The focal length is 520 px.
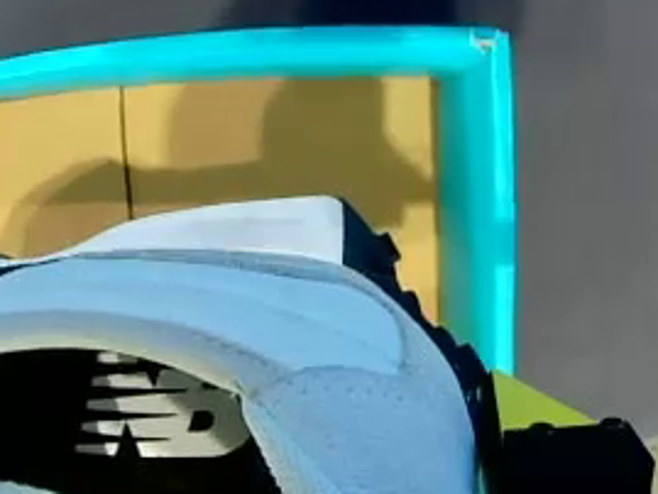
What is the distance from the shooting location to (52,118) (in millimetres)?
330

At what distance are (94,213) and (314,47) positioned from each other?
0.782 ft

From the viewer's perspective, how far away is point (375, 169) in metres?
0.326

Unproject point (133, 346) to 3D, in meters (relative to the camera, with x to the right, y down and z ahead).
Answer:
(-0.035, 0.018, 0.085)

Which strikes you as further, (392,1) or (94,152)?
(94,152)

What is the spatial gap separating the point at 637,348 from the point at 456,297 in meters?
0.190

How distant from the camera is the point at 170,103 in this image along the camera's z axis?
322 millimetres

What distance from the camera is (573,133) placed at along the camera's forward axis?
0.316 meters

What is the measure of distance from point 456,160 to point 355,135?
78 mm

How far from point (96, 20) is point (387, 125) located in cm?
22.1

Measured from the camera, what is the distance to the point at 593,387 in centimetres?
37.0

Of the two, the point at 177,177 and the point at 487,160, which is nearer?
the point at 487,160

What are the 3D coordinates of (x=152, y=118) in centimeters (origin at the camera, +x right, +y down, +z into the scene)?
(-12.1, -8.0, 32.5)

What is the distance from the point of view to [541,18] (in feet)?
0.971

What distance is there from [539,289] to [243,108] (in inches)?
9.42

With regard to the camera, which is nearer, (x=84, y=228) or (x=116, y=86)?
(x=116, y=86)

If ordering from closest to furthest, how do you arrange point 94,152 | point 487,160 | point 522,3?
1. point 487,160
2. point 522,3
3. point 94,152

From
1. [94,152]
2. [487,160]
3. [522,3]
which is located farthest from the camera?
[94,152]

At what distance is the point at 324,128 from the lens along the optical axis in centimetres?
32.1

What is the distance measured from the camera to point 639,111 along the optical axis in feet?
1.011

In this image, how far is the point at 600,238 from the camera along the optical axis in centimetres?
33.7

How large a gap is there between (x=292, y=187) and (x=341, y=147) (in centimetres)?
4.0

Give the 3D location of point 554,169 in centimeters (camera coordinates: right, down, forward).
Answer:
(15.2, -5.1, 32.4)
